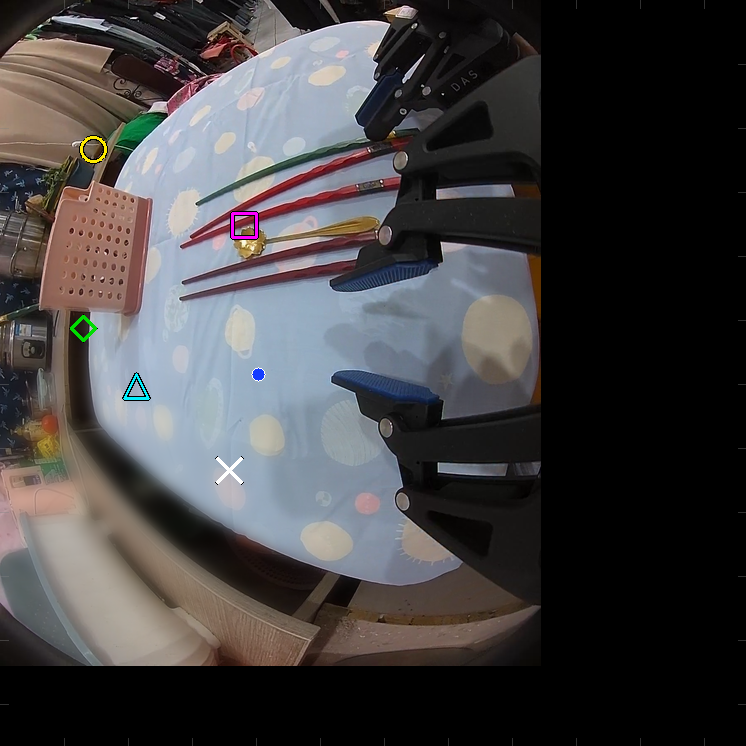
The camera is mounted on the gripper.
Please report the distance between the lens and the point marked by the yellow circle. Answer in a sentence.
Its depth is about 74.5 centimeters.
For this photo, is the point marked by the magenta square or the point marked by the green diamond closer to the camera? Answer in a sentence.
The point marked by the magenta square is the nearer one.
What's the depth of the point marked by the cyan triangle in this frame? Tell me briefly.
32.0 centimeters.
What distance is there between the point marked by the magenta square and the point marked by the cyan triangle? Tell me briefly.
Estimated: 25.9 centimeters.
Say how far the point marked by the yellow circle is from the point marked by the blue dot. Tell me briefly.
132.6 centimeters
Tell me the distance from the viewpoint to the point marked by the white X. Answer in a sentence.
It's roughly 21.4 centimeters from the lens.
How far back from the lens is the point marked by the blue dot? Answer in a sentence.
That's 20.0 centimeters.
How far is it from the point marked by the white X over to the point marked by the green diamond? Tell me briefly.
Just about 74.3 centimeters.
